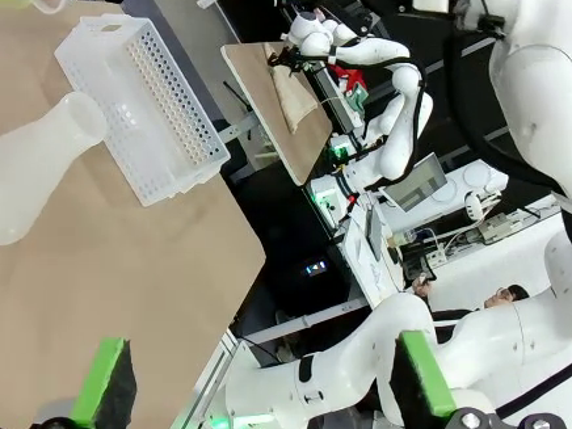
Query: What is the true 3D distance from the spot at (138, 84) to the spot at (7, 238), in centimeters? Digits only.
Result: 46.6
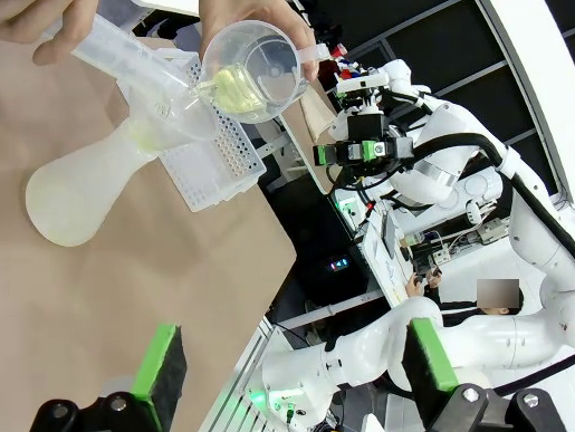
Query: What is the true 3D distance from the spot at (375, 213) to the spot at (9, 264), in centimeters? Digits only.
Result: 209.8
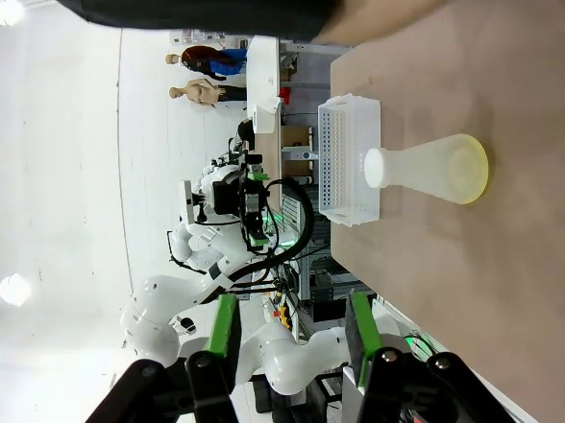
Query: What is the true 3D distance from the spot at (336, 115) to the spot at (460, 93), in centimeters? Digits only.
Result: 44.2
